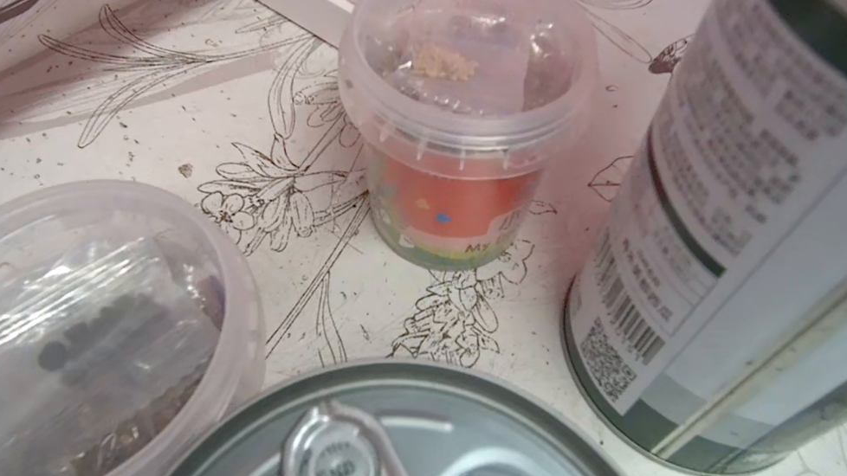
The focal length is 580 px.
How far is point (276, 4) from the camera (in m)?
0.26
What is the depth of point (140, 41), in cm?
24.7
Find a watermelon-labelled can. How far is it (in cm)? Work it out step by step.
Location: (467, 52)
Edge pixels: (348, 114), (583, 114)
Apparent size = 583 − 348 = 235 px
Physical size ≈ 5.7 cm
Distance = focal length × physical size / apparent size = 580 × 5.7 / 235 = 14.1 cm
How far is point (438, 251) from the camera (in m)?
0.17
